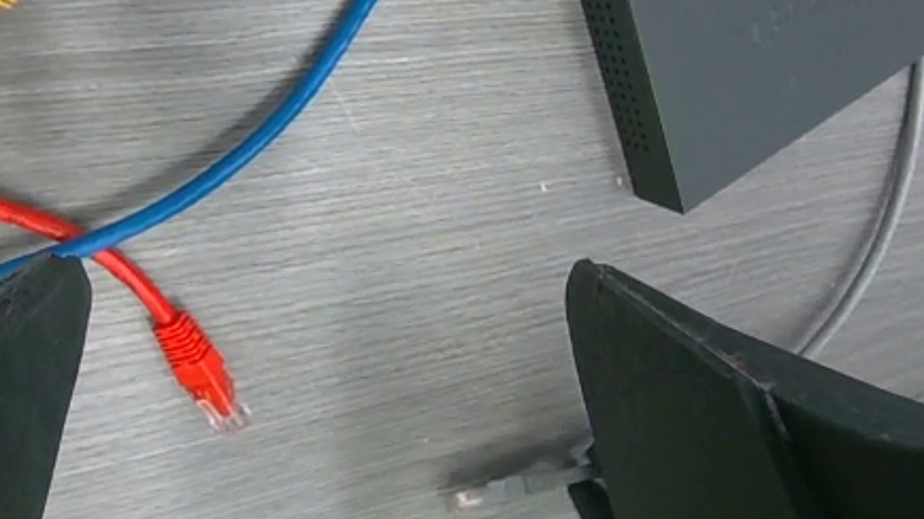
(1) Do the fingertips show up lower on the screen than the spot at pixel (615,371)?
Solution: no
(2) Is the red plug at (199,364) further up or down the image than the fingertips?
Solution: down
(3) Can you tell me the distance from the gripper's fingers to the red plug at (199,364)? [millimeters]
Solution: 118 mm
